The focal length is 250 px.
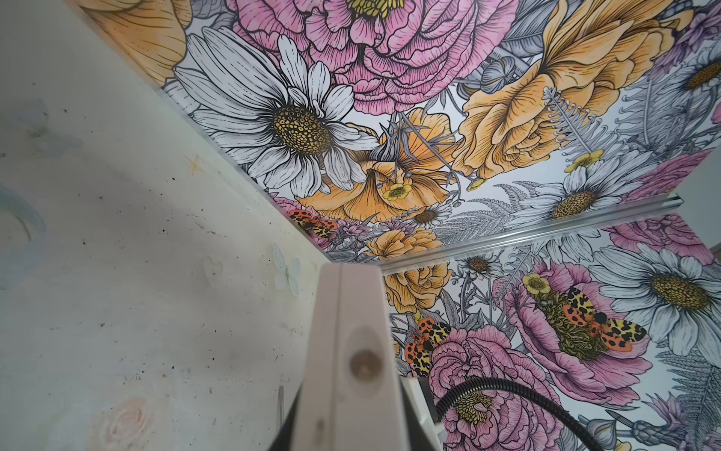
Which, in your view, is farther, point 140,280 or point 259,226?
point 259,226

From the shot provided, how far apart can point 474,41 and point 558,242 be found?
2.185 feet

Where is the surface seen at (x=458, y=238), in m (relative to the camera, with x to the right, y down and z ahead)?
(0.335, 0.063, 0.790)

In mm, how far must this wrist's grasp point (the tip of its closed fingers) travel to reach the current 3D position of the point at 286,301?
417

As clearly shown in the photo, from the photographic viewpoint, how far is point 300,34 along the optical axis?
0.309 metres

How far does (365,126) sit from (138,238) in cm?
33.5

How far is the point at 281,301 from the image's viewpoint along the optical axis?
467mm

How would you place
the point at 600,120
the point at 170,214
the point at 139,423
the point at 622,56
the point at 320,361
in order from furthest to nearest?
the point at 600,120, the point at 622,56, the point at 170,214, the point at 139,423, the point at 320,361

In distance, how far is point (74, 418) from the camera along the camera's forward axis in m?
0.184

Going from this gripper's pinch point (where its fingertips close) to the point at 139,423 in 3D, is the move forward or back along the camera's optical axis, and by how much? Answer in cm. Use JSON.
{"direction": "forward", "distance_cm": 12.6}

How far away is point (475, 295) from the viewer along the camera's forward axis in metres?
0.753

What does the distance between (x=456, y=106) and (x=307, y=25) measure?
25.5 cm

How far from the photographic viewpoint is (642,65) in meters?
0.390

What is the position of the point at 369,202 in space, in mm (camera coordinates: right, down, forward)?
(43, -32, 597)

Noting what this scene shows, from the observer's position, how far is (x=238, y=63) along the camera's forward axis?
0.329 m

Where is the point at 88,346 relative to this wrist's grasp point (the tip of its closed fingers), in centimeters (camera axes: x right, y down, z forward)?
(-20.8, 4.5, 10.6)

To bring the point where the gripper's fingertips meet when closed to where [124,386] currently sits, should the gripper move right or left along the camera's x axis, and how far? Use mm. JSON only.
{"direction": "left", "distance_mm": 193}

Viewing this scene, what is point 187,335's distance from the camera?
280 mm

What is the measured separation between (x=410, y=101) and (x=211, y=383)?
445mm

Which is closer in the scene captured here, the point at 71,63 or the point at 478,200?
the point at 71,63

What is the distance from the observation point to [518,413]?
0.606 meters

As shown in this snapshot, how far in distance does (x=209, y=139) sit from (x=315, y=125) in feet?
0.565

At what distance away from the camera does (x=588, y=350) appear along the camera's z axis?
61.5 cm

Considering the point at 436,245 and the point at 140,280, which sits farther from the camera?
the point at 436,245

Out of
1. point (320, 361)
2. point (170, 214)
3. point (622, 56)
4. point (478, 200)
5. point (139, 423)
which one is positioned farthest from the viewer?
point (478, 200)

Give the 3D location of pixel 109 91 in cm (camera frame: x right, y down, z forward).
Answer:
(-25.1, -12.1, 26.3)

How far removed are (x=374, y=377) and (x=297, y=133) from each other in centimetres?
40.7
